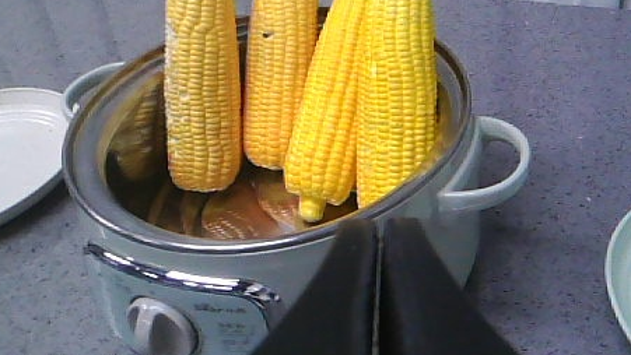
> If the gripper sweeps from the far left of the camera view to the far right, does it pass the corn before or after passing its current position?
before
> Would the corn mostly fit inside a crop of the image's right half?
no
